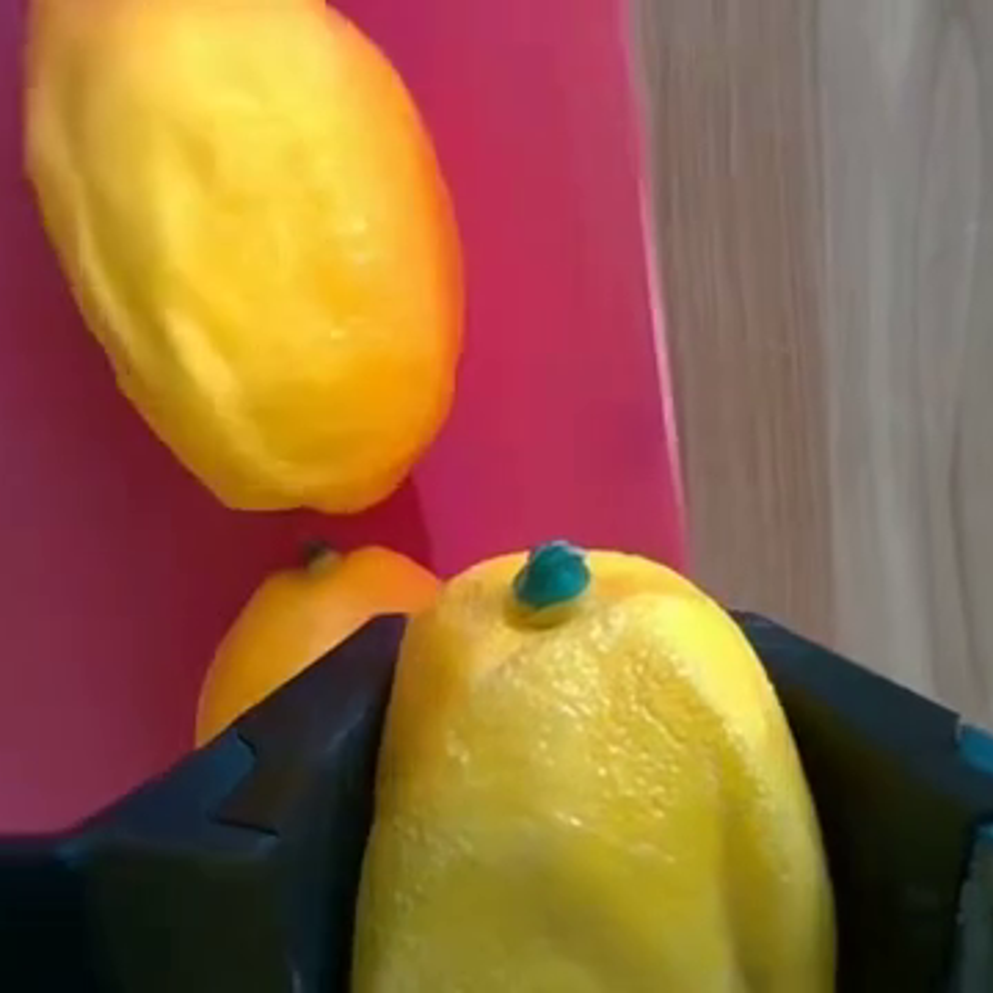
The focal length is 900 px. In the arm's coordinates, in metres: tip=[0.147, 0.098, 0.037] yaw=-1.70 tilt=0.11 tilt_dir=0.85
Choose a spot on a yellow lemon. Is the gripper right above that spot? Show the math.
Yellow lemon: pixel (594, 859)
Spot straight below the gripper: (583, 648)
Gap right in the image: about 0.000 m
Gap up in the image: about 0.004 m
Image right, in the arm's axes = (cos(yaw), sin(yaw)) = (cos(-1.70), sin(-1.70)) = (-0.129, -0.992)
Image up, in the arm's axes = (-sin(yaw), cos(yaw)) = (0.992, -0.129)
Move = gap right * image right + gap up * image up = 0.000 * (-0.129, -0.992) + 0.004 * (0.992, -0.129) = (0.004, -0.001) m
Goal = tip + move = (0.147, 0.098) + (0.004, -0.001) = (0.151, 0.097) m
Distance to move = sqrt(0.004^2 + (-0.001)^2) = 0.004 m
Lined up (within 0.02 m)? 0.004 < 0.02, so yes
